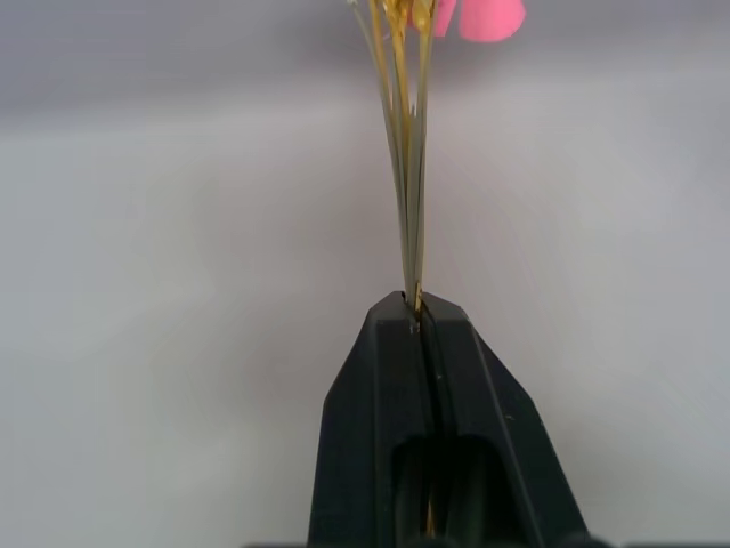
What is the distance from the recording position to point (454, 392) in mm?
64

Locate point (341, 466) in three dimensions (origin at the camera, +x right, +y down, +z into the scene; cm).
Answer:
(-0.3, 2.5, 5.8)

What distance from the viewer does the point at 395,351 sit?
0.072m

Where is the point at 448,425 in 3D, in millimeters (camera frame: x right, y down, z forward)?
(11, 20, 61)

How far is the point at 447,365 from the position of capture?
0.068 meters

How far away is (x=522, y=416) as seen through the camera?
64mm

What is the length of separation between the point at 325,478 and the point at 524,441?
2.7 centimetres

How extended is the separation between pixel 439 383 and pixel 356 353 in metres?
0.016

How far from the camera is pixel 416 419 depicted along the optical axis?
0.061m

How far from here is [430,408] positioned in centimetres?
6.5

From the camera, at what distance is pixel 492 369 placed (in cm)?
7.0

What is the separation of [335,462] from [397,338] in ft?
0.075

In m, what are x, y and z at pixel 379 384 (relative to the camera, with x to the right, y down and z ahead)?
(0.002, 0.016, 0.066)

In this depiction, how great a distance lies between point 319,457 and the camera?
6.0 centimetres

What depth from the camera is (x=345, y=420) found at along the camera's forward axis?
0.208 feet
